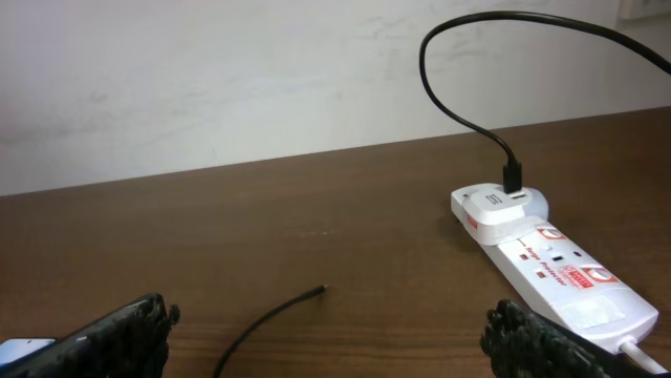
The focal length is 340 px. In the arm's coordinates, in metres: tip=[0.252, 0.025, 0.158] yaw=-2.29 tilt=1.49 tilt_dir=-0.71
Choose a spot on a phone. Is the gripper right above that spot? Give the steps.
Phone: at (17, 348)
Spot straight below the gripper: below the picture
Error right in the picture ≈ -0.358 m
Error up in the picture ≈ 0.153 m
Picture right, in the arm's axes = (cos(yaw), sin(yaw)) = (cos(-2.29), sin(-2.29)) = (-0.659, -0.752)
Picture up, in the arm's axes = (-sin(yaw), cos(yaw)) = (0.752, -0.659)
Move = error right × picture right + error up × picture up = -0.358 × (-0.659, -0.752) + 0.153 × (0.752, -0.659) = (0.351, 0.168) m
New position = tip + move = (0.252, 0.025) + (0.351, 0.168) = (0.603, 0.193) m
Distance to move = √(0.351² + 0.168²) = 0.389 m
Lined up (within 0.02 m)? 0.389 ≥ 0.02, so no
